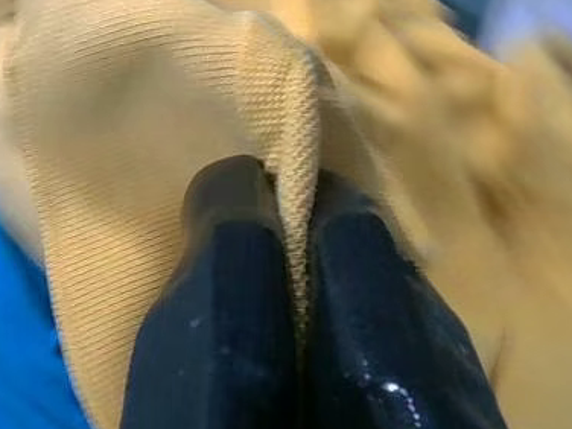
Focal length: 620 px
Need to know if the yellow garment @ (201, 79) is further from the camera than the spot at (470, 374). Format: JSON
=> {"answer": true}
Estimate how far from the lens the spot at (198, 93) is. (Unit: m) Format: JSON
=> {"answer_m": 0.096}
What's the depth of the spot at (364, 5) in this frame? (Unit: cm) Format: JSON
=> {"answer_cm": 22.2}
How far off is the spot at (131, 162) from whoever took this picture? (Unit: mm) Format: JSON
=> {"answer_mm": 108}
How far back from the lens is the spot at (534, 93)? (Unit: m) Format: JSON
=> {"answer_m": 0.228}
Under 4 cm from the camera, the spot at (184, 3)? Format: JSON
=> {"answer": false}
